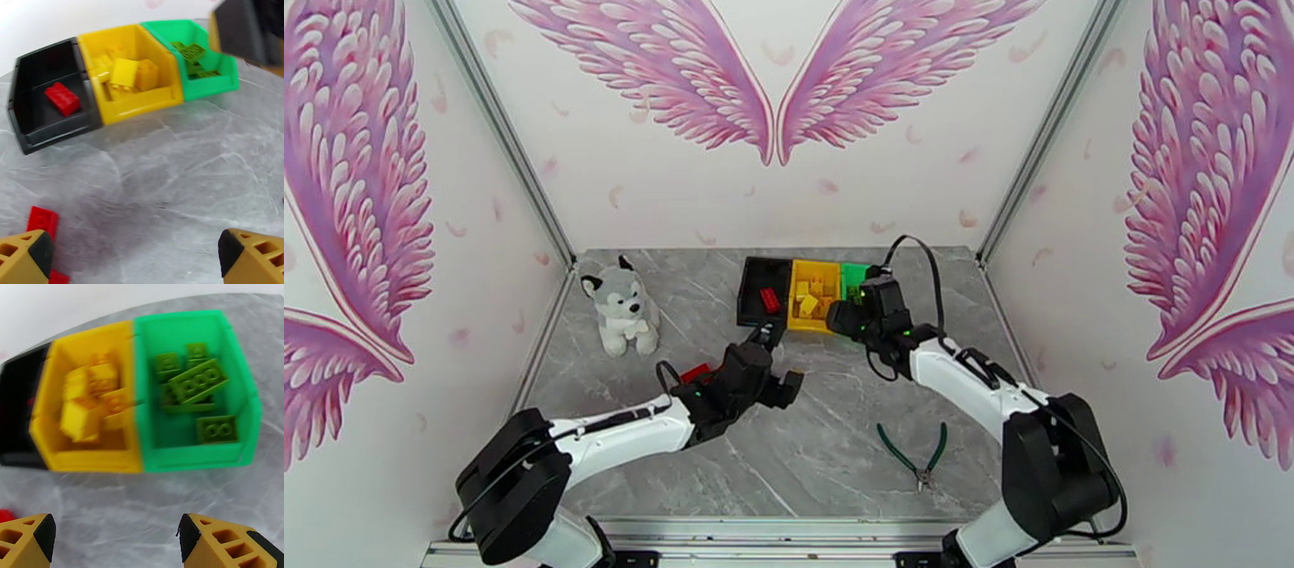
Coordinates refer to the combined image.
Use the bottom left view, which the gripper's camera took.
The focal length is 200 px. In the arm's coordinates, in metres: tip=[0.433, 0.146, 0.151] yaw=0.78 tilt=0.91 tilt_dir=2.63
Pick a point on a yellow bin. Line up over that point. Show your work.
Yellow bin: at (87, 461)
Where the gripper would land: (158, 511)
Gap right in the image ≈ -0.071 m
Gap up in the image ≈ 0.059 m
Image right, in the arm's axes = (cos(yaw), sin(yaw)) = (cos(0.78), sin(0.78)) = (0.711, 0.703)
Image up, in the arm's axes = (-sin(yaw), cos(yaw)) = (-0.703, 0.711)
Move = gap right * image right + gap up * image up = -0.071 * (0.711, 0.703) + 0.059 * (-0.703, 0.711) = (-0.092, -0.008) m
Target = tip + move = (0.433, 0.146) + (-0.092, -0.008) = (0.341, 0.138) m
Length of the move = sqrt((-0.092)^2 + (-0.008)^2) = 0.092 m
Lined up before moving (within 0.02 m)? 0.092 >= 0.02, so no
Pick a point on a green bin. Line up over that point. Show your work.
Green bin: at (195, 459)
Where the gripper would land: (158, 511)
Gap right in the image ≈ 0.046 m
Gap up in the image ≈ 0.050 m
Image right, in the arm's axes = (cos(yaw), sin(yaw)) = (cos(0.78), sin(0.78)) = (0.711, 0.703)
Image up, in the arm's axes = (-sin(yaw), cos(yaw)) = (-0.703, 0.711)
Move = gap right * image right + gap up * image up = 0.046 * (0.711, 0.703) + 0.050 * (-0.703, 0.711) = (-0.002, 0.068) m
Target = tip + move = (0.433, 0.146) + (-0.002, 0.068) = (0.431, 0.214) m
Length of the move = sqrt((-0.002)^2 + 0.068^2) = 0.068 m
Lined up before moving (within 0.02 m)? 0.068 >= 0.02, so no
